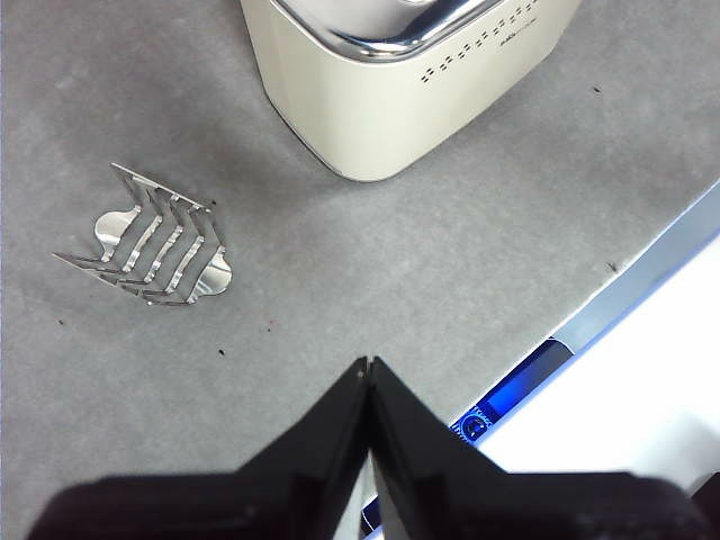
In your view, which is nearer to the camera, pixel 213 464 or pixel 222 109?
pixel 213 464

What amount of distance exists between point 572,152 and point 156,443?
41.2cm

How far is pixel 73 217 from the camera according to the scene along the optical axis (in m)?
0.419

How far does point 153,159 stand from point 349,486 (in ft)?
1.326

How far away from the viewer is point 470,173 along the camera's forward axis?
1.443ft

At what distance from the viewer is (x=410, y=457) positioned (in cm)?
8.3

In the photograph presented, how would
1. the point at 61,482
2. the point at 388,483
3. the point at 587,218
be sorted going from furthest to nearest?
1. the point at 587,218
2. the point at 61,482
3. the point at 388,483

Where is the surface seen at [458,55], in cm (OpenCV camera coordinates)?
(5.2, -12.5, 29.8)

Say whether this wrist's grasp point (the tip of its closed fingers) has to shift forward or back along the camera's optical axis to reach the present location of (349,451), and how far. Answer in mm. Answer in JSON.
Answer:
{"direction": "back", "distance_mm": 39}

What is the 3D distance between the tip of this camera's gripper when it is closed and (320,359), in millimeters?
273

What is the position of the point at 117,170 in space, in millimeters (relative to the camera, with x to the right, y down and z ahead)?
(-210, -84, 430)

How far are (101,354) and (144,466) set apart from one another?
90mm

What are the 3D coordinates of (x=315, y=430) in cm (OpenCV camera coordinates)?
(-1.0, 2.9, 9.2)

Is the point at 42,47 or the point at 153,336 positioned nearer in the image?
the point at 153,336

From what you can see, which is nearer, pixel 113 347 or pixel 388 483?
pixel 388 483

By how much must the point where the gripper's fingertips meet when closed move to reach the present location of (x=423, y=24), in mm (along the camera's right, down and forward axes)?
(28, -152, 128)

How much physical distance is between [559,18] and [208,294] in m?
0.339

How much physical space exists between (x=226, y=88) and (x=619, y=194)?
13.89 inches

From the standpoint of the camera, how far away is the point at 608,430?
39.8 centimetres

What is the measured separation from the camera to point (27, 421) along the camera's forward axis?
0.380m

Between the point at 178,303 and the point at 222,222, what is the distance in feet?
0.244

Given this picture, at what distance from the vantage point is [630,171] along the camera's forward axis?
1.460 ft

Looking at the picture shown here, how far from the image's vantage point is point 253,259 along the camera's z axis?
41.6 cm

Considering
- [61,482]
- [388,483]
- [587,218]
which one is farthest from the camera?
[587,218]

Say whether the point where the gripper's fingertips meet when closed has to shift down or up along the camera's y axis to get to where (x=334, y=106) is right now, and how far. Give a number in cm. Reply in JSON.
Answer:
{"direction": "up", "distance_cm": 12.7}

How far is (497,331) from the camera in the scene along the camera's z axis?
409 millimetres

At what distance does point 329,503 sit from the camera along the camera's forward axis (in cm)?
7.8
